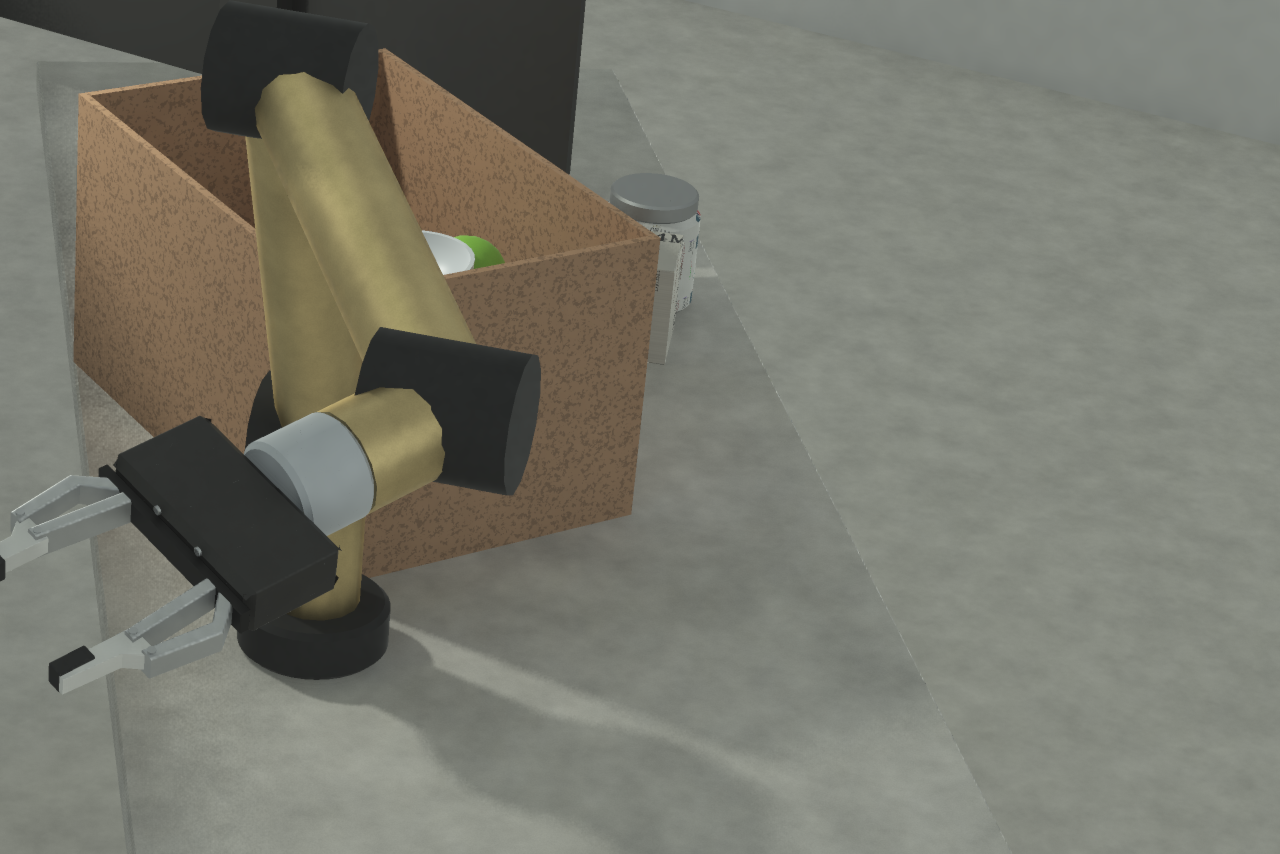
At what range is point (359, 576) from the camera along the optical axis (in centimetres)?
224.2

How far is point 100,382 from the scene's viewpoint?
256.8cm

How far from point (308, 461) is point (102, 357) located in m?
0.88

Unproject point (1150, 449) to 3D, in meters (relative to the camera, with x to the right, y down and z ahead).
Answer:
(0.690, 0.030, 4.613)

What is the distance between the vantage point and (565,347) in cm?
236.4

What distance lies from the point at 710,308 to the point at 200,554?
3.796 feet

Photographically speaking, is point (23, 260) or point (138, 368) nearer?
point (138, 368)

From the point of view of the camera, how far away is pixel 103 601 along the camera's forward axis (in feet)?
7.53

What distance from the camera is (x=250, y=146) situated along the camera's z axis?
6.516 feet

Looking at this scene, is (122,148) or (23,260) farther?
(23,260)

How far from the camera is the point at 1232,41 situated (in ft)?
18.44

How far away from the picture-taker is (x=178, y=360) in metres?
2.45

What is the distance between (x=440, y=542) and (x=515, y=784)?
28.2cm

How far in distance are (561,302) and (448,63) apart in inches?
19.93

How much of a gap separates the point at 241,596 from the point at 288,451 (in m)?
0.09

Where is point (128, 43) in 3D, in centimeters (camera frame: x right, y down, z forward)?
(-43.9, -32.9, 293.1)

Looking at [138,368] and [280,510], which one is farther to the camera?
[138,368]

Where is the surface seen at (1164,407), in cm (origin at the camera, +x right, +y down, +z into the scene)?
(72.8, -2.7, 473.2)

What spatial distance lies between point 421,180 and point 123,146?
0.861 feet

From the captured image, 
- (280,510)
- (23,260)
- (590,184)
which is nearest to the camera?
(280,510)

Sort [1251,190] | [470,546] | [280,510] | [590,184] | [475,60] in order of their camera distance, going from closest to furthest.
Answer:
[280,510] → [470,546] → [475,60] → [590,184] → [1251,190]

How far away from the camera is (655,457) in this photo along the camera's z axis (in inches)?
100.50

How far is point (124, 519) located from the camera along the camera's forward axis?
1.71 metres
